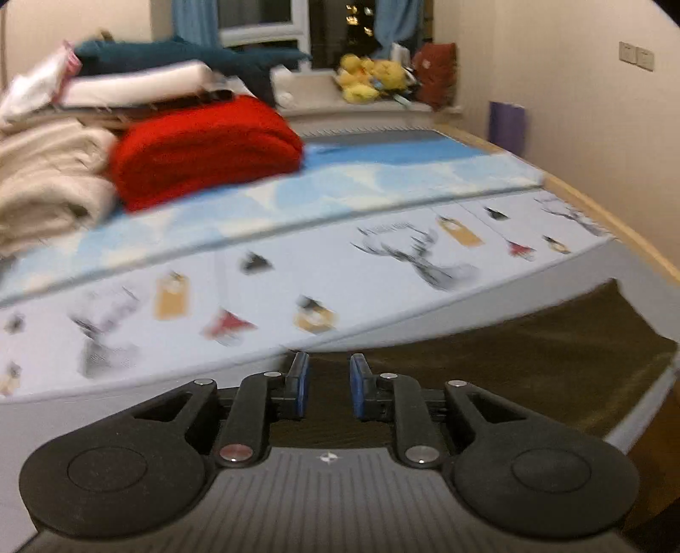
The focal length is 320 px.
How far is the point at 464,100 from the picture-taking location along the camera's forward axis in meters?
1.432

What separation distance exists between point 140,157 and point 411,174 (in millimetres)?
835

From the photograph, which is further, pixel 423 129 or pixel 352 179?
pixel 423 129

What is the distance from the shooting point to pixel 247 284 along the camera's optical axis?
22.61 inches

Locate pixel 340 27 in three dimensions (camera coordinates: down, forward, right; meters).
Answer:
(-1.895, 1.767, 0.067)

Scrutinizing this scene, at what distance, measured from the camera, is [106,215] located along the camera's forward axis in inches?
30.11

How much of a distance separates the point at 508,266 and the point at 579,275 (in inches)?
7.68

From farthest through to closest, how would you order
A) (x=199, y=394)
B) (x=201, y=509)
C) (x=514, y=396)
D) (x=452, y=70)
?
(x=452, y=70)
(x=514, y=396)
(x=199, y=394)
(x=201, y=509)

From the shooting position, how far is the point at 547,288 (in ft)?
1.755

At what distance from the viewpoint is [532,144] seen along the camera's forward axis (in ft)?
4.280

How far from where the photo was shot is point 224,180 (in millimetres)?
881

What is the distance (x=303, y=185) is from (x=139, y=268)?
1.681ft

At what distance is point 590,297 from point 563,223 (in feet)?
1.124

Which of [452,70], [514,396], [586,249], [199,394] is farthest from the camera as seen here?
[452,70]

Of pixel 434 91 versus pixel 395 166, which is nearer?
pixel 395 166

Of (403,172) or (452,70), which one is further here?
(452,70)

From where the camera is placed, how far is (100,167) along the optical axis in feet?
2.389

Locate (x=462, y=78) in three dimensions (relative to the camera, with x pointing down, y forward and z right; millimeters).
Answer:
(-1118, 1349, 712)

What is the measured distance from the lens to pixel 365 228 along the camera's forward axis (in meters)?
0.715

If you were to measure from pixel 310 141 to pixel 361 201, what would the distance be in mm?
637

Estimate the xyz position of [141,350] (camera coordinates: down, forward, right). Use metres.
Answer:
(0.108, 0.446, -0.312)

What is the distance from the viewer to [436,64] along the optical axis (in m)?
1.302

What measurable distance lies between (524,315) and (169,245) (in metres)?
0.765
